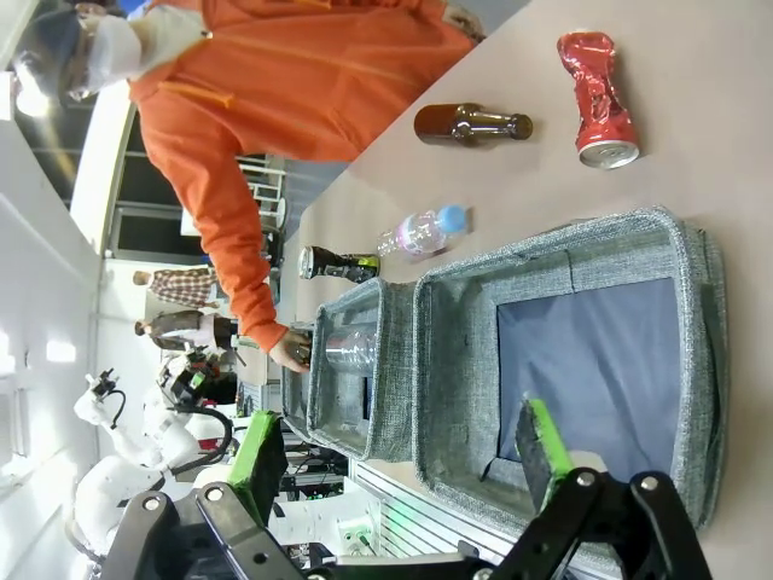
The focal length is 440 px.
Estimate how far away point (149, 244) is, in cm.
504.9
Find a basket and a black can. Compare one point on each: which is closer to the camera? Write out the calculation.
Basket: pixel (557, 248), depth ≈ 30.8 cm
Black can: pixel (338, 264), depth ≈ 71.7 cm
Comparison: 30.8 < 71.7
Answer: basket
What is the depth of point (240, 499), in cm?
9.6
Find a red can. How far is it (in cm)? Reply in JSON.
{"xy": [596, 99], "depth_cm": 29.9}
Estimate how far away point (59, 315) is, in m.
3.40
